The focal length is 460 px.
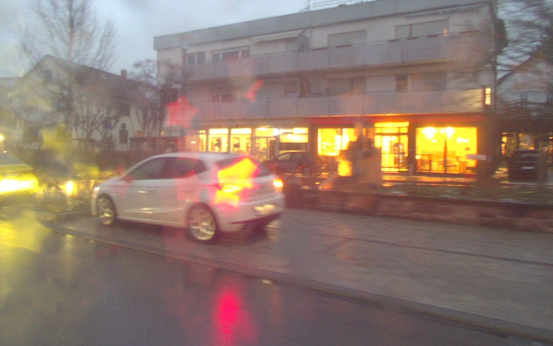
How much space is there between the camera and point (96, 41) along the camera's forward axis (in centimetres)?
1027

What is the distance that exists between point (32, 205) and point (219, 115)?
21.2m

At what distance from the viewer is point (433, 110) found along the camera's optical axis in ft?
82.3

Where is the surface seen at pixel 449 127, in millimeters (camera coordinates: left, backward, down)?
(-9273, -26121, -2474)

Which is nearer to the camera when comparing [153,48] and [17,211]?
[17,211]

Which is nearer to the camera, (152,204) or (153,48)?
(152,204)

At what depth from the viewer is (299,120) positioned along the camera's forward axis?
3017cm

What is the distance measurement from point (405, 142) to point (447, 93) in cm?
808

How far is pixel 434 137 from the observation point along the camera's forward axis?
31681 mm

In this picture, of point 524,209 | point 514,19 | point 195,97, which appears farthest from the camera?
point 195,97

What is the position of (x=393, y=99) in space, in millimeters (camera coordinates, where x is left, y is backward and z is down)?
(-6411, -26019, -3940)

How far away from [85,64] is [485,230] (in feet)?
29.4

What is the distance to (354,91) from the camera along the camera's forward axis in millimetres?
28501

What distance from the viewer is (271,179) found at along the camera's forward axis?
25.6ft

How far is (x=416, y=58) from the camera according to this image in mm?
25328

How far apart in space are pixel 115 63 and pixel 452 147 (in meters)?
25.4

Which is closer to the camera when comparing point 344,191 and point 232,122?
point 344,191

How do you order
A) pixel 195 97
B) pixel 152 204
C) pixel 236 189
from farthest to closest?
pixel 195 97 > pixel 152 204 > pixel 236 189

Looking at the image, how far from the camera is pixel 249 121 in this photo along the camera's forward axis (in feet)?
101

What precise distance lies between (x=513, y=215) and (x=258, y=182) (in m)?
4.58

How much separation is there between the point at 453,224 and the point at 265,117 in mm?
21477

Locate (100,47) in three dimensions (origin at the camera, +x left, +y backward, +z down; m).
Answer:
(4.32, -10.66, -2.99)

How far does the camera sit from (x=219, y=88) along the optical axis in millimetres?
33024
